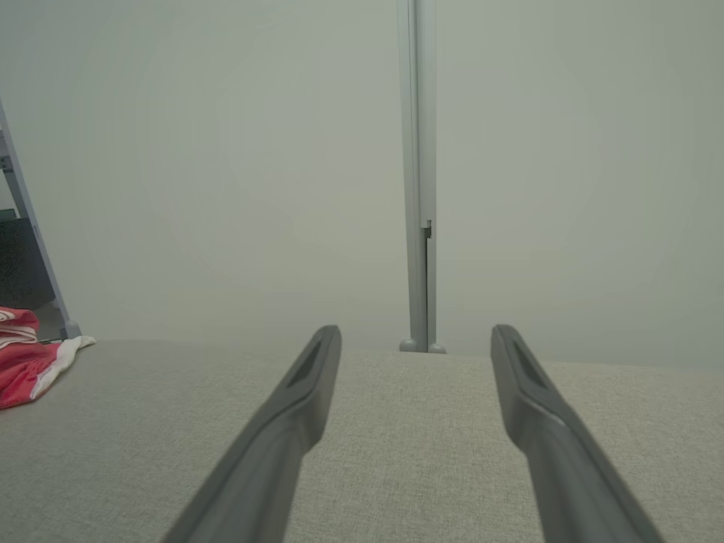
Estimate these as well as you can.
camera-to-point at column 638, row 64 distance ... 54 centimetres
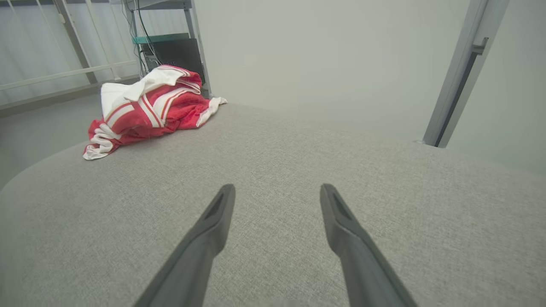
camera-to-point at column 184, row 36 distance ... 201 centimetres
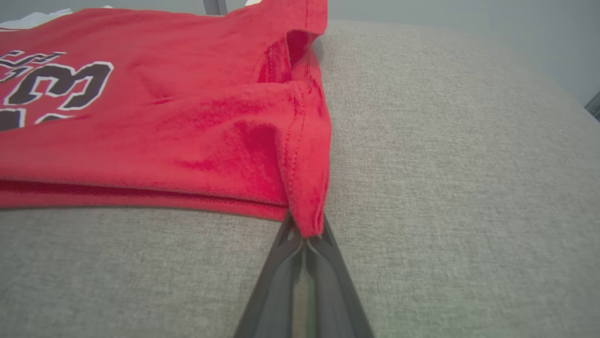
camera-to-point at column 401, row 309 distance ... 8 centimetres
